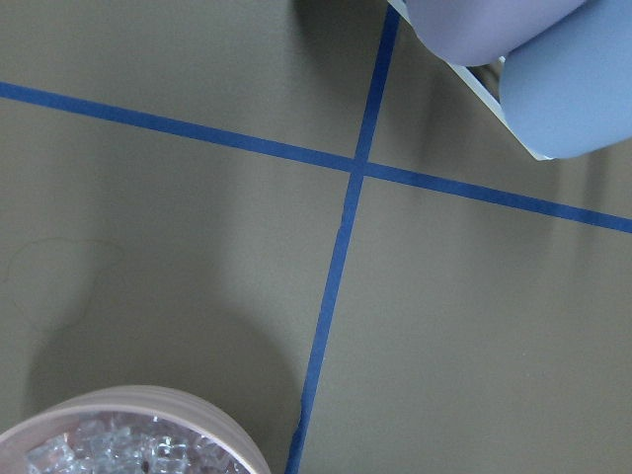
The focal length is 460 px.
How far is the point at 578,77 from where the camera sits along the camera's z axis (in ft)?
0.714

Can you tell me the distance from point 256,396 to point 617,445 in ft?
0.963

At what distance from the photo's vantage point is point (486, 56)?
10.02 inches

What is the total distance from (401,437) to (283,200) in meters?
0.205

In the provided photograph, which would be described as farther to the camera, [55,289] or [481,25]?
[55,289]

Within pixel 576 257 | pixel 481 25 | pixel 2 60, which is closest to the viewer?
pixel 481 25

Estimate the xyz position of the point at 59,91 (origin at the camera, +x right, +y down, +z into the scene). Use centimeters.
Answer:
(-17.6, -9.9, 31.1)

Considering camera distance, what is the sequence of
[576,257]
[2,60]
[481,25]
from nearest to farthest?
[481,25] → [2,60] → [576,257]

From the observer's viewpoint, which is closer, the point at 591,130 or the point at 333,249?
the point at 591,130

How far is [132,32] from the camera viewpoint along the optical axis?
0.309 m

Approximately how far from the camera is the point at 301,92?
1.050 feet

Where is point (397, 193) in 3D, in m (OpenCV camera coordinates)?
(0.058, -0.031, 0.332)

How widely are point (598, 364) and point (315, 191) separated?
0.261 metres

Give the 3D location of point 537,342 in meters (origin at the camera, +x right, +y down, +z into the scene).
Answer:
(0.170, 0.082, 0.352)

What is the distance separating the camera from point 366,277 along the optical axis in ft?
1.111

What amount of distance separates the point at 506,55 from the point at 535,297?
0.596ft

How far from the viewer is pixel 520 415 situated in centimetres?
35.8

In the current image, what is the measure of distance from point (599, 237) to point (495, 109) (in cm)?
12.8

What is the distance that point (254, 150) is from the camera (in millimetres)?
323

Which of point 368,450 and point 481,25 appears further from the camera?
point 368,450

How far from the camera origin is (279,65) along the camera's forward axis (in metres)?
0.317

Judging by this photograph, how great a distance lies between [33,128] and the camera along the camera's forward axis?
31.3cm

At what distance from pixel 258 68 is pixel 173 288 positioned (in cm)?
16.8
